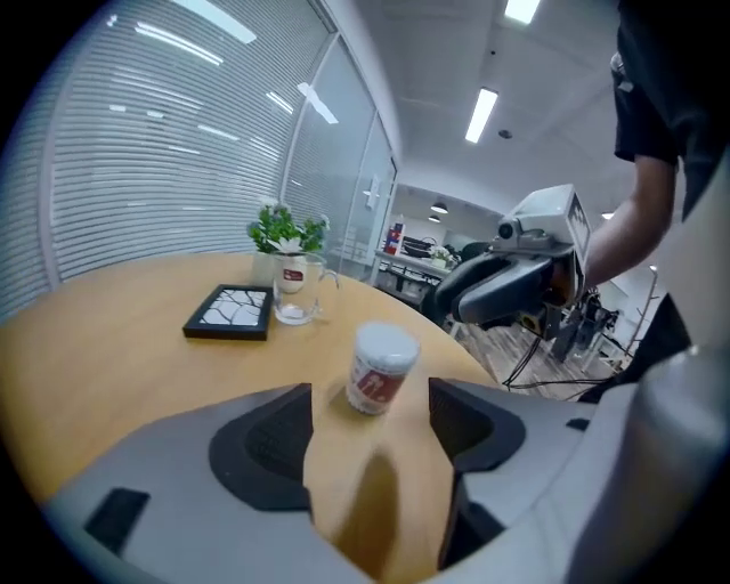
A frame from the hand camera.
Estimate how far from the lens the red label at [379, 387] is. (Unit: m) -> About 0.125 m.
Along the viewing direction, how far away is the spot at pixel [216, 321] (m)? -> About 0.190 m.
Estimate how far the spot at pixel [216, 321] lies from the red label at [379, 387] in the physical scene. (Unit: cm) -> About 22.9 cm.
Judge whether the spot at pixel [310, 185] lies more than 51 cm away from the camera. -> Yes.
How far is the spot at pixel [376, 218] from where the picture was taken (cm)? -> About 304.5 cm.
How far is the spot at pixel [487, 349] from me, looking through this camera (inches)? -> About 72.5 in.
